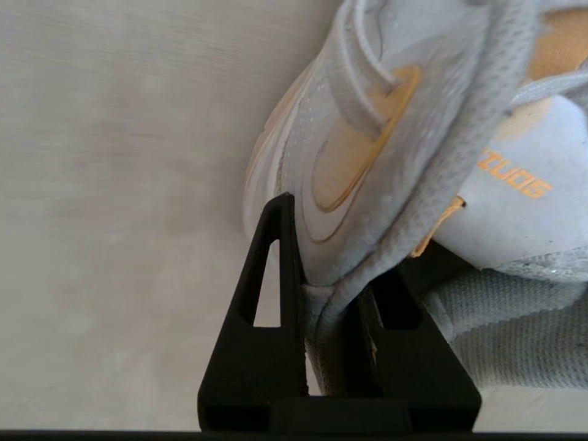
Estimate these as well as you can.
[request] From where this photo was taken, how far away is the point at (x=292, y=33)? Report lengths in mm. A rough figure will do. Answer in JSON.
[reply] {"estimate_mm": 176}
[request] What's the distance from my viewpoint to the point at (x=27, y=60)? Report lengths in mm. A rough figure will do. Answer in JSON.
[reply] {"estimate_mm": 159}
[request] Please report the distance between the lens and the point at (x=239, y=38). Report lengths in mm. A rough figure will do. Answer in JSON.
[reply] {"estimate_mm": 173}
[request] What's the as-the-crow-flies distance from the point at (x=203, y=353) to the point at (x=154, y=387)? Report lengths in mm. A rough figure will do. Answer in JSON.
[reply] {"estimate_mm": 44}
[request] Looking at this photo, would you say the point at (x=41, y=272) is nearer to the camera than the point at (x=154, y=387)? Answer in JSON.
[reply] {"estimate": true}
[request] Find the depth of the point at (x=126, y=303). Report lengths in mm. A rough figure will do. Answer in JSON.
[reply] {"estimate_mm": 224}
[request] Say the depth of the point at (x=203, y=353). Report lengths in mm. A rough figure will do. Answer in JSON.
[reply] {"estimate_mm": 252}
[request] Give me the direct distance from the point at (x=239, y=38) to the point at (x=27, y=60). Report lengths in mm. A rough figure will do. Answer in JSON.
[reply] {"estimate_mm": 87}
